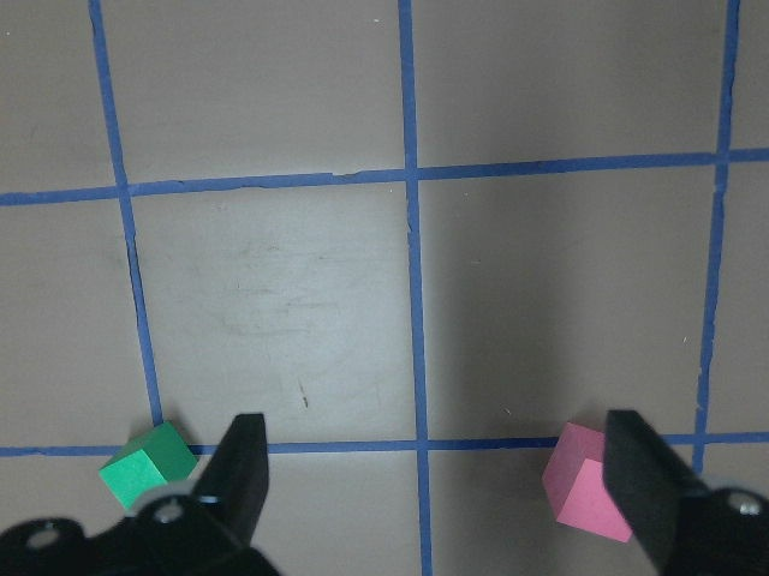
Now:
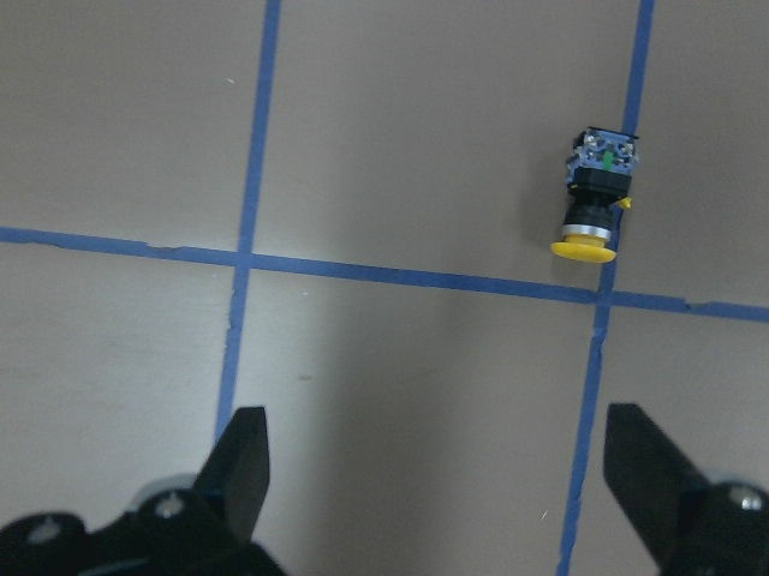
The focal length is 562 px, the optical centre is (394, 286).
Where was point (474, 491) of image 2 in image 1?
[622, 331]
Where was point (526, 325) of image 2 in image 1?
[656, 191]
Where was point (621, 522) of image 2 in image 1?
[748, 339]
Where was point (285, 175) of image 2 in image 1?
[436, 96]
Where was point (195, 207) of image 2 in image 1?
[365, 136]
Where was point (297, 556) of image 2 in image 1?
[486, 398]
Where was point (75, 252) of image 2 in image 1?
[276, 190]
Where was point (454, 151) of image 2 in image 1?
[579, 48]
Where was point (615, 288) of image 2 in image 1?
[732, 146]
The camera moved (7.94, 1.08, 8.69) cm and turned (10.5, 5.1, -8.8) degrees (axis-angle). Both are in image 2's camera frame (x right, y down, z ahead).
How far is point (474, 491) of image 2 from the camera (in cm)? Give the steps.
In image 1: (622, 331)
Lens distortion: small
Without the rotation = (622, 331) rotated by (-10.5, -5.1, 8.8) degrees = (556, 465)
Shift in x = 556 − 474 = 82 px
Pixels from centre = 556 − 394 = 162 px
Depth = (focal length × move right − pixels from centre × move ahead) ÷ shift = (562 × 7.94 − 162 × 8.69) ÷ 82 = (4462.28 − 1407.78) ÷ 82 = 3054.5 ÷ 82 = 37.2 cm
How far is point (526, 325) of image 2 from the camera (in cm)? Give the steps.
In image 1: (656, 191)
Lens distortion: small
Without the rotation = (656, 191) rotated by (-10.5, -5.1, 8.8) degrees = (599, 332)
Shift in x = 599 − 526 = 73 px
Pixels from centre = 599 − 394 = 205 px
Depth = (focal length × move right − pixels from centre × move ahead) ÷ shift = (562 × 7.94 − 205 × 8.69) ÷ 73 = (4462.28 − 1781.45) ÷ 73 = 2680.83 ÷ 73 = 36.7 cm
